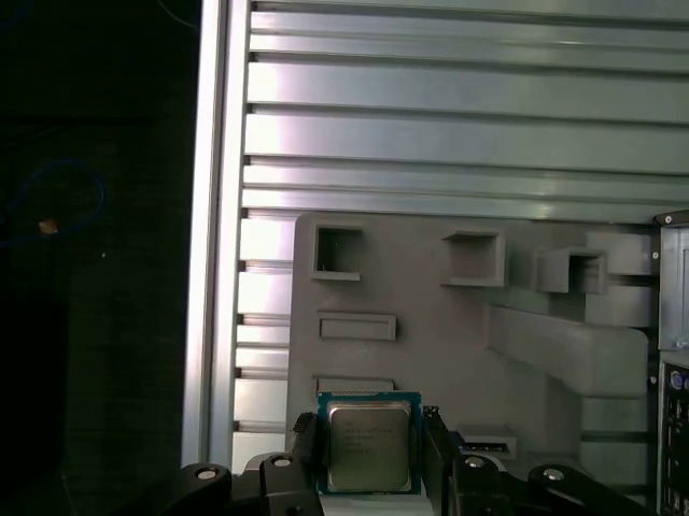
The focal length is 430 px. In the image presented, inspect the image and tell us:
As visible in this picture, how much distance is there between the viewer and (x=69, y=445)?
1144 mm

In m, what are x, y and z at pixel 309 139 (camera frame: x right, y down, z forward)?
(-0.027, -0.094, 0.321)

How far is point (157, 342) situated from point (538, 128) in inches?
43.81

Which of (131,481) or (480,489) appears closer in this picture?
(480,489)

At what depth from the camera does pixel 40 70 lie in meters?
1.170

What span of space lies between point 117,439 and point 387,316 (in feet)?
3.793

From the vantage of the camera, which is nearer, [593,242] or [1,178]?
[593,242]

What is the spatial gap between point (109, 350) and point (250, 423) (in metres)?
1.024

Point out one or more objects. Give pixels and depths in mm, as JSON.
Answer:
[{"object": "small square cpu", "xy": [368, 445], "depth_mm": 149}, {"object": "slatted aluminium table", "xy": [431, 129], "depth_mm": 323}, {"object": "grey-purple plastic fixture block", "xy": [431, 356], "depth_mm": 312}]

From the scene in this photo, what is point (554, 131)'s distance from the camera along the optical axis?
324 millimetres

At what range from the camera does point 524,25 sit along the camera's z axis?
326mm

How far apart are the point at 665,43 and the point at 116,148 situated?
4.042 feet

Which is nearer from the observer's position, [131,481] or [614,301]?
[614,301]

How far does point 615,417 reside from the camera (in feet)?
1.052

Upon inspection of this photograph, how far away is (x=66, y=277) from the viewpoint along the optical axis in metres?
1.161

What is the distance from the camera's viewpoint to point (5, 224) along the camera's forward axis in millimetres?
1159

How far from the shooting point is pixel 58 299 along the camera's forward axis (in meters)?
1.158

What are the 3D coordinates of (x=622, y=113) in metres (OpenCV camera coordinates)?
(0.214, -0.116, 0.325)
